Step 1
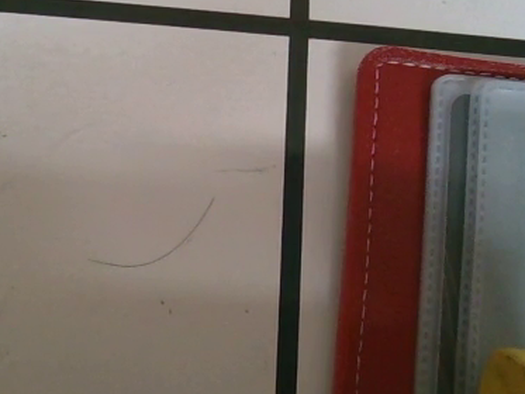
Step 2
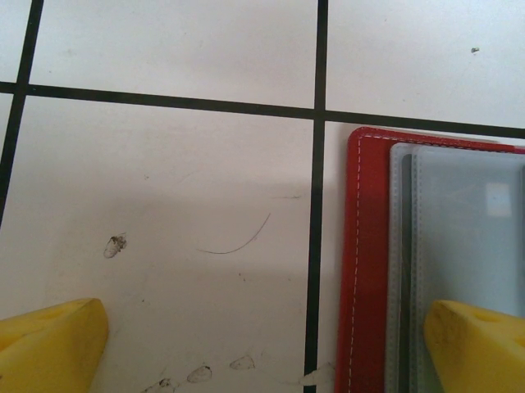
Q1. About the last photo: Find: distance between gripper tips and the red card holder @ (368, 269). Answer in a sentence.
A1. The red card holder @ (368, 269) lies roughly 3.5 centimeters from the fingertips.

